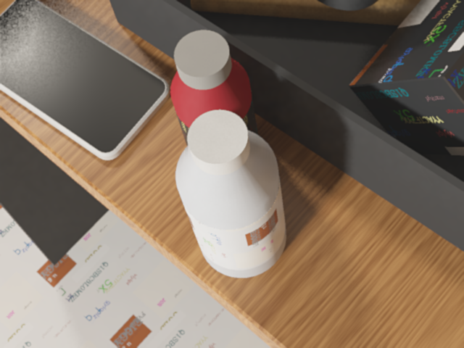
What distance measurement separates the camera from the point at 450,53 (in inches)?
18.91

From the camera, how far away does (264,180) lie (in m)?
0.459

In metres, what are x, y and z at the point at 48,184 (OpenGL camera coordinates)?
(-0.280, -0.016, -1.344)

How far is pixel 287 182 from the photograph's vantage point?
0.571 meters

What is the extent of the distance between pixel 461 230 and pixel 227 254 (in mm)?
138

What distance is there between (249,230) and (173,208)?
103 mm

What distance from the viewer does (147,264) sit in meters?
1.505

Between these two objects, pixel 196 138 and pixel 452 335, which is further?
pixel 452 335

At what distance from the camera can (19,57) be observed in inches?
24.58

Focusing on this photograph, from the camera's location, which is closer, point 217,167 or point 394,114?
point 217,167

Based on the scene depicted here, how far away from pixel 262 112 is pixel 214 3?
3.45 inches

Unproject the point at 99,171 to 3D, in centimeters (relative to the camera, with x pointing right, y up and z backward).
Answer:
(-8.8, 0.2, -58.9)

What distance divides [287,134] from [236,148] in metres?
0.159

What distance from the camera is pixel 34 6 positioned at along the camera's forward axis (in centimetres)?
64.2

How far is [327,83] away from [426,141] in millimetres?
92

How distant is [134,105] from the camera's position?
23.55 inches

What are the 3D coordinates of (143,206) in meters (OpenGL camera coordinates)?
(-0.057, -0.021, -0.575)

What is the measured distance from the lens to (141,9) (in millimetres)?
586

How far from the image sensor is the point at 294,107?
542mm

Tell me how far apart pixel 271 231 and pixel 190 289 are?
3.256ft

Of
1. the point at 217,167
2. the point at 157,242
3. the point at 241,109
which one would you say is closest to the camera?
the point at 217,167

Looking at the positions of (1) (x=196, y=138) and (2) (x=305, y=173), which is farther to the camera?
(2) (x=305, y=173)

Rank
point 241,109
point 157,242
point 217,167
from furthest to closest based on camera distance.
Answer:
point 157,242
point 241,109
point 217,167
